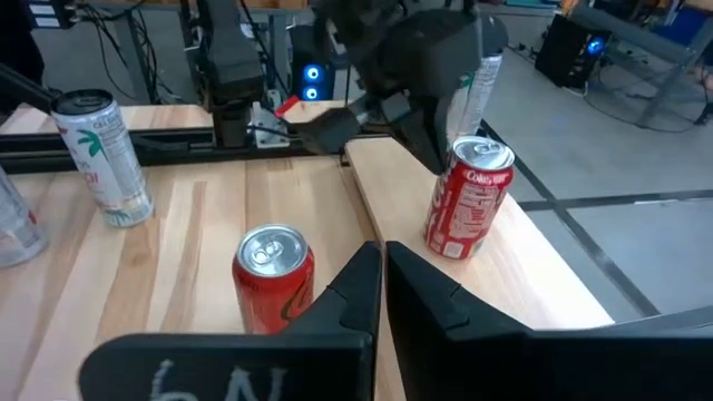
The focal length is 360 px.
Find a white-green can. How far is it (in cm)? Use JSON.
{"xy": [87, 117], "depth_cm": 35.1}
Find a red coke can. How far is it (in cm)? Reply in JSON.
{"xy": [471, 185], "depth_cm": 32.4}
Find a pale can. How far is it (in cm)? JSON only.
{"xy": [23, 238], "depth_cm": 37.9}
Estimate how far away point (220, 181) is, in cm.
52.6
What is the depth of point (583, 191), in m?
2.00
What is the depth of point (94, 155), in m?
0.37
